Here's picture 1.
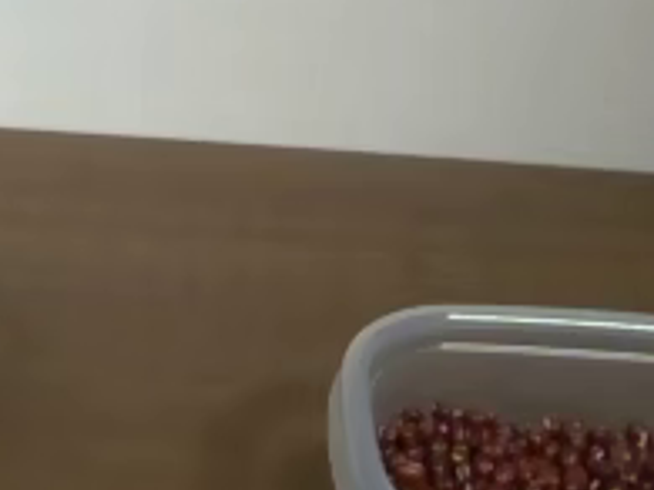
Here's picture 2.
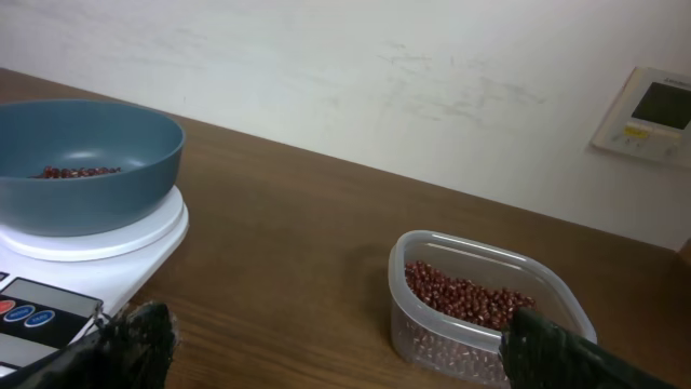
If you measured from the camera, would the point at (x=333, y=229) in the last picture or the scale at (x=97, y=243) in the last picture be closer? scale at (x=97, y=243) in the last picture
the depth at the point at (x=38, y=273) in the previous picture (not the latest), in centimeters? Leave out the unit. 48.0
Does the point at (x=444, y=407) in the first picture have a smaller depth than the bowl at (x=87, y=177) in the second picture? no
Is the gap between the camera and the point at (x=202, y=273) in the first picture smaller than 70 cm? yes
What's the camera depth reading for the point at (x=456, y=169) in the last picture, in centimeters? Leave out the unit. 61.4
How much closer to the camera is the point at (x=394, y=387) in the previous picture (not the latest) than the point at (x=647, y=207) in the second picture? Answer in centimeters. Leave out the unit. 26.6
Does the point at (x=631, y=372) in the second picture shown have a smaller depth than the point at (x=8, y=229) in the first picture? yes
